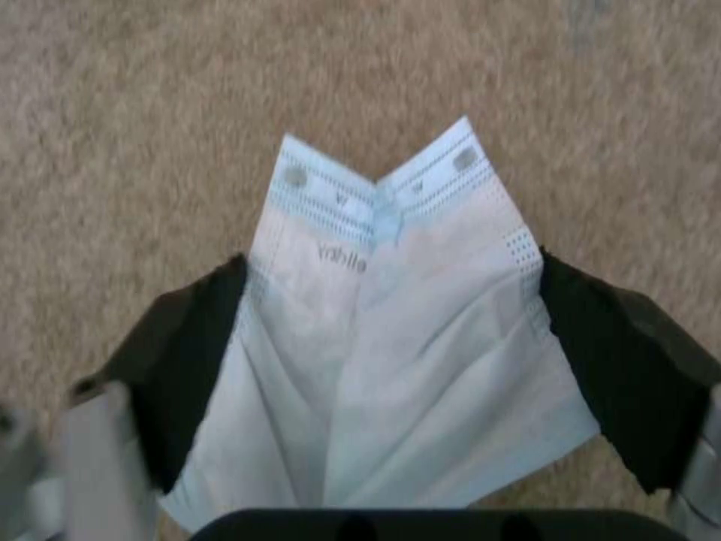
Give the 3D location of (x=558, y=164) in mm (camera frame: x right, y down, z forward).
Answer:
(77, -30, 141)

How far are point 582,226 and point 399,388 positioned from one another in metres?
0.082

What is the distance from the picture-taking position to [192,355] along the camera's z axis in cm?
9.2

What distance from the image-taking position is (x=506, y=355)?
117 millimetres

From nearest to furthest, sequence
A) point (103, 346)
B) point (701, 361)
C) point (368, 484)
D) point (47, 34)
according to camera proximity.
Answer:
point (701, 361) → point (368, 484) → point (103, 346) → point (47, 34)

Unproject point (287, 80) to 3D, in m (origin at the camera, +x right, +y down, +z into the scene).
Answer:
(-0.032, -0.064, 0.165)

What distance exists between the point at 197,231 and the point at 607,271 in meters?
0.159

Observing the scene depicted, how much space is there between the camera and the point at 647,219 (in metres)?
0.132

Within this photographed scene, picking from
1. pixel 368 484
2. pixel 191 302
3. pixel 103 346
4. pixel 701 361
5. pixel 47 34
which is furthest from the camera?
pixel 47 34

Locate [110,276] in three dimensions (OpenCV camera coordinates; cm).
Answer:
(-10.6, 0.2, 15.6)

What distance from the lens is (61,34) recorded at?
0.187 m

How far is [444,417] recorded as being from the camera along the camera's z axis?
0.376 ft

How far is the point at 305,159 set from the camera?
0.141 meters

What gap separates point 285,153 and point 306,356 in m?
0.059

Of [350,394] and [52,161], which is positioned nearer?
[350,394]

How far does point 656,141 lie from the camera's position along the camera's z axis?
0.452ft

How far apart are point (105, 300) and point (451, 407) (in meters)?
0.143

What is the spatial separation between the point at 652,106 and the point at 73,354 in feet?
0.797

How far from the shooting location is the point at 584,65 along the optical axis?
0.149m

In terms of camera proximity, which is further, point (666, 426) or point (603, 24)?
point (603, 24)

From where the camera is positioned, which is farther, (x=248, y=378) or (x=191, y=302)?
(x=248, y=378)

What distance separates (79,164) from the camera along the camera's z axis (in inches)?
6.67
